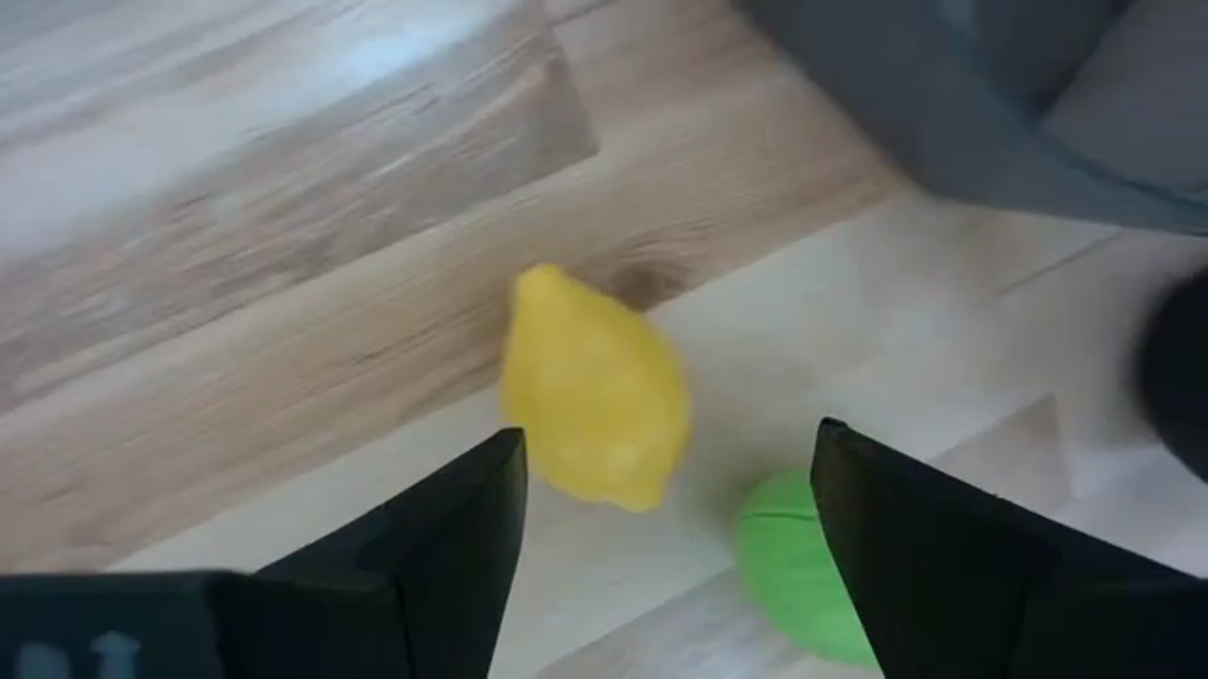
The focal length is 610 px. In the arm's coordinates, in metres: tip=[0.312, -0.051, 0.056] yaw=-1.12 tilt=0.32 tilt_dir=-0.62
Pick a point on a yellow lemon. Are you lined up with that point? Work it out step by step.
Yellow lemon: pixel (589, 385)
Going straight down, the gripper lands at: (623, 411)
Offset right in the picture ≈ -0.007 m
Offset up in the picture ≈ 0.006 m
Picture right, in the arm's axes = (cos(yaw), sin(yaw)) = (cos(-1.12), sin(-1.12)) = (0.436, -0.900)
Picture up, in the arm's axes = (-sin(yaw), cos(yaw)) = (0.900, 0.436)
Move = offset right × picture right + offset up × picture up = -0.007 × (0.436, -0.900) + 0.006 × (0.900, 0.436) = (0.002, 0.009) m
Target = tip + move = (0.312, -0.051) + (0.002, 0.009) = (0.314, -0.042) m
Length of the move = √(0.002² + 0.009²) = 0.009 m
Lined up (within 0.02 m)? 0.009 < 0.02, so yes
